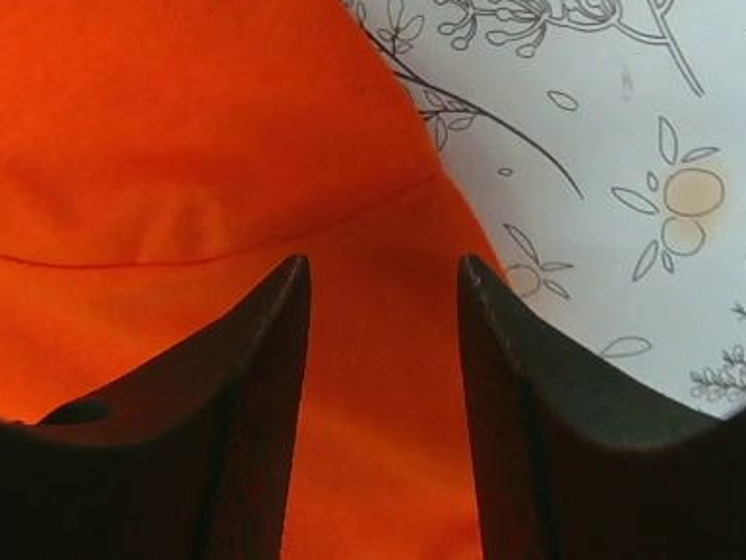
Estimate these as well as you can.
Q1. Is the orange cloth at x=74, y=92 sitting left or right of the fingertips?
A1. Left, that's it.

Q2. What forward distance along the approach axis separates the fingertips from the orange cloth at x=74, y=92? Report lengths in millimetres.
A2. 38 millimetres in the pointing direction.

